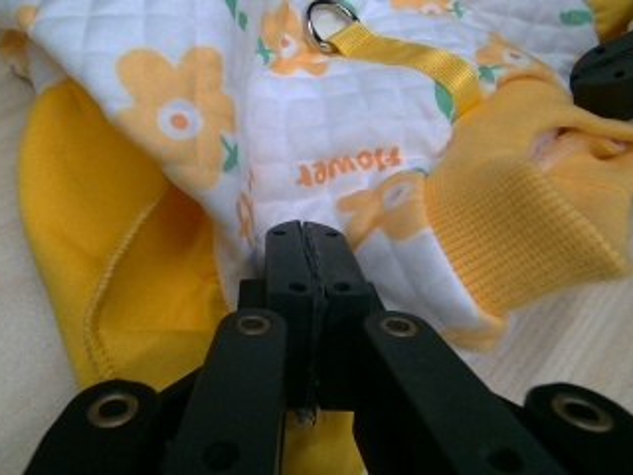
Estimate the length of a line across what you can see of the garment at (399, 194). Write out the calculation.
Real span ≈ 13.7 cm
Endpoints: (20, 194), (632, 194)
Span in pixels = 632 - 20 = 612 px
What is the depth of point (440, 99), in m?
0.106
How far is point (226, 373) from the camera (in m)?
0.060
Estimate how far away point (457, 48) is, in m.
0.126
